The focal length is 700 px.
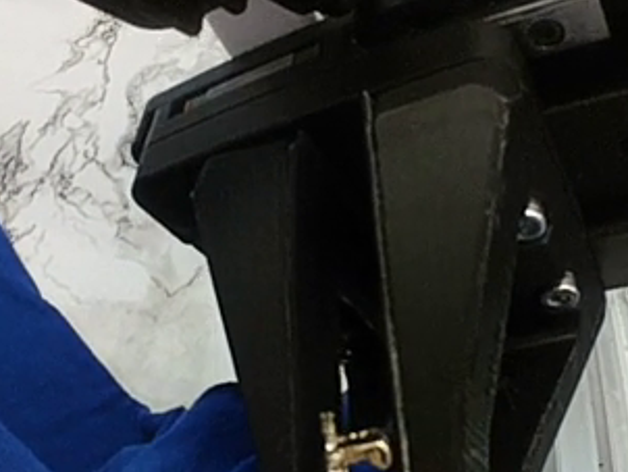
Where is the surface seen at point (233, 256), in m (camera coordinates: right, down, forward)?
(-0.012, 0.003, 0.108)

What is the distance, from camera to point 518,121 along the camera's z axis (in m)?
0.096

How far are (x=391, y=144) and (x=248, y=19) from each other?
0.155 feet

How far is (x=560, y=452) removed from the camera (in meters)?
0.255

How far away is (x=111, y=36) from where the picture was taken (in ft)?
1.147

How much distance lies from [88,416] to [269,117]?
129 millimetres

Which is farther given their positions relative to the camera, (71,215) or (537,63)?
(71,215)

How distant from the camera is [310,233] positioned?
10.7cm

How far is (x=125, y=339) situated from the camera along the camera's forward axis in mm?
233

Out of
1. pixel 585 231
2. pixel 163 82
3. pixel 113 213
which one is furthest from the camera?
pixel 163 82

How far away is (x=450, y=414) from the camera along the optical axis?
0.277 ft

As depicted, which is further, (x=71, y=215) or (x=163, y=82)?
(x=163, y=82)

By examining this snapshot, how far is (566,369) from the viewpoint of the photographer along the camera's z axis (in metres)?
0.117

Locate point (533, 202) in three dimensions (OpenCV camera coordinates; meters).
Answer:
(0.033, -0.005, 0.102)

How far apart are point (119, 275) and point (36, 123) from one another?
0.091m

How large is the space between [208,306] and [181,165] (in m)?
0.136

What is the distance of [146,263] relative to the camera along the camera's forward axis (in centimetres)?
25.8

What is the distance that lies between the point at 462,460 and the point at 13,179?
236mm

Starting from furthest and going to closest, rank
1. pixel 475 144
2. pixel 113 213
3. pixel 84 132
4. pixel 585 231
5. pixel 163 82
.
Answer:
pixel 163 82 → pixel 84 132 → pixel 113 213 → pixel 585 231 → pixel 475 144

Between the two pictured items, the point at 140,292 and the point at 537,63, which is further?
the point at 140,292

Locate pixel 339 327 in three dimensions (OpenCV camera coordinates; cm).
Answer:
(0.4, 1.4, 10.8)

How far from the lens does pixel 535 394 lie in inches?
4.51

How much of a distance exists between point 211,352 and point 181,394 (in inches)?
0.80
